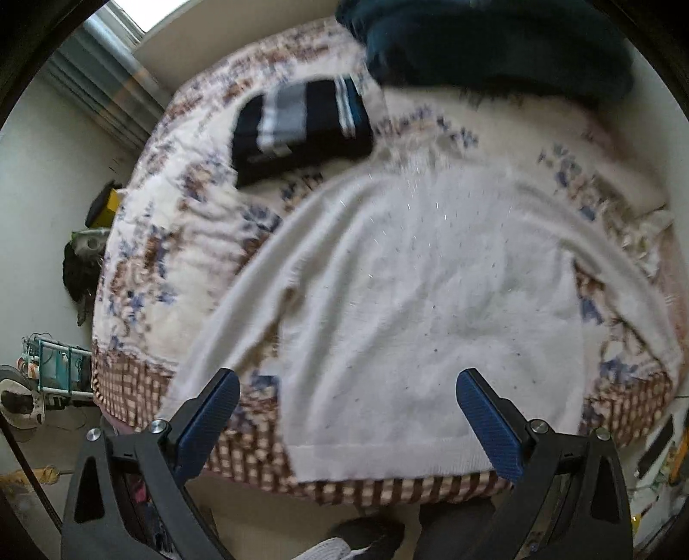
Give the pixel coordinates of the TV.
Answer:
not in frame
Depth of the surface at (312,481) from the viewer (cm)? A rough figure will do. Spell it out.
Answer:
thirty-two centimetres
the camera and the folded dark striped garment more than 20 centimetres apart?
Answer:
yes
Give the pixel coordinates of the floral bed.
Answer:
(181,224)
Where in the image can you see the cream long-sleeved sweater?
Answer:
(401,293)
